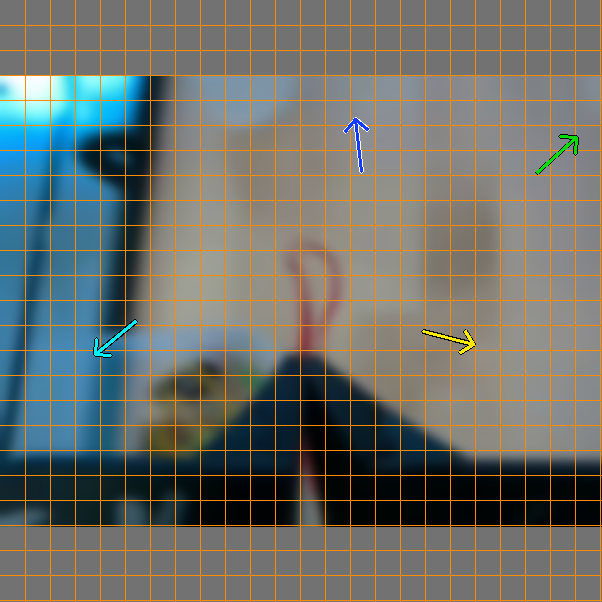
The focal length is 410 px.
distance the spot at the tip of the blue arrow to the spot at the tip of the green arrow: 0.14 m
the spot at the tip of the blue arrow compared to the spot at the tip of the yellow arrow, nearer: The spot at the tip of the yellow arrow
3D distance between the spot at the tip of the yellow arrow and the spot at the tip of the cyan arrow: 0.30 m
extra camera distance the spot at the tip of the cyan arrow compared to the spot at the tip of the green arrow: 0.08 m
